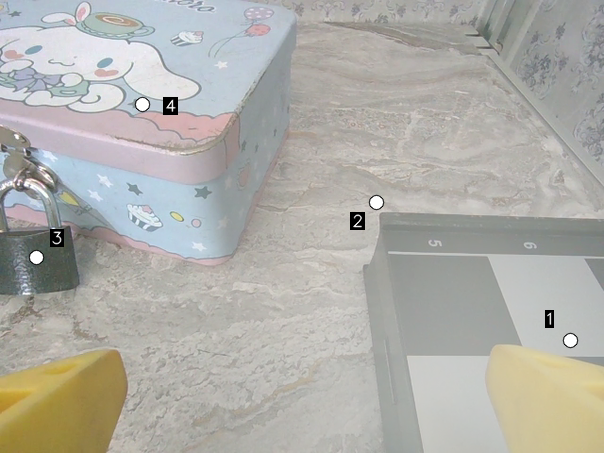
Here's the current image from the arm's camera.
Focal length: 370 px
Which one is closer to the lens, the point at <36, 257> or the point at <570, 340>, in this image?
point at <570, 340>

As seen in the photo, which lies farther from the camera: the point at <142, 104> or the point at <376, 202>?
point at <376, 202>

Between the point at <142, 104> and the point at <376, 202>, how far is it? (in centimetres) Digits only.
13.3

